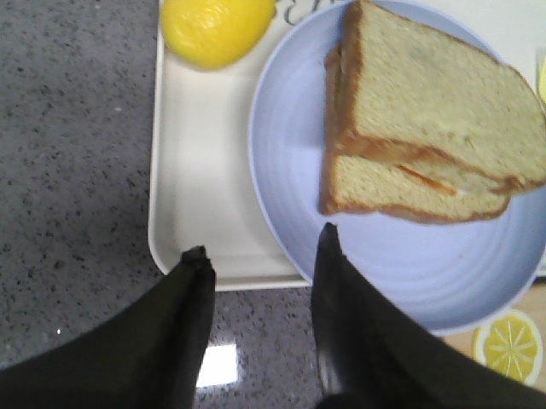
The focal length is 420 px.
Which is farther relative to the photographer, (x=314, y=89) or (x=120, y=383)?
(x=314, y=89)

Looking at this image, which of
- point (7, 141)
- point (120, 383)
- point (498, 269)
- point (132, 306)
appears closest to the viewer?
point (120, 383)

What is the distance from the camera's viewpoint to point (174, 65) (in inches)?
10.51

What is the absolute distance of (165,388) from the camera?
7.6 cm

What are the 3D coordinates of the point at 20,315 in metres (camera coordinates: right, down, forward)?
(-0.132, 0.068, 0.220)

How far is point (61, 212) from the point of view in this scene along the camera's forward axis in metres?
0.234

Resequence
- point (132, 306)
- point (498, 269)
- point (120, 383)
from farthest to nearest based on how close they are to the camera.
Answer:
point (498, 269) > point (132, 306) > point (120, 383)

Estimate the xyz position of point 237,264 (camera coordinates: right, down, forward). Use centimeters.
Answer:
(-2.2, 4.8, 25.5)

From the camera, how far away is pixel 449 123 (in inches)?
9.22

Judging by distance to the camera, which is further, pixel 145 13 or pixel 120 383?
pixel 145 13

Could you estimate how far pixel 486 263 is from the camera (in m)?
0.287

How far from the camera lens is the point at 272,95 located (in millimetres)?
266

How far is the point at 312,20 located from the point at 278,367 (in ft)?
0.716

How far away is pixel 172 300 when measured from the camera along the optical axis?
0.088 metres

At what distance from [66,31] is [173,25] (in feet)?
0.233

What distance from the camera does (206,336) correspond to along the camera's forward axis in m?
0.113

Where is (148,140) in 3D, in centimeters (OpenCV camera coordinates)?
(-7.6, -2.8, 25.5)

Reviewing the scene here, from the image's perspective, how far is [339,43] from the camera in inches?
10.76

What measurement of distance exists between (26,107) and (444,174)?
0.242 metres

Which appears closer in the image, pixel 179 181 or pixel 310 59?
pixel 179 181

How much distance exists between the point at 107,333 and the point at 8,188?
0.191 meters

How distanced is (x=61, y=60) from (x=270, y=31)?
0.135 meters

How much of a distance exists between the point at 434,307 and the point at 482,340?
0.055 meters
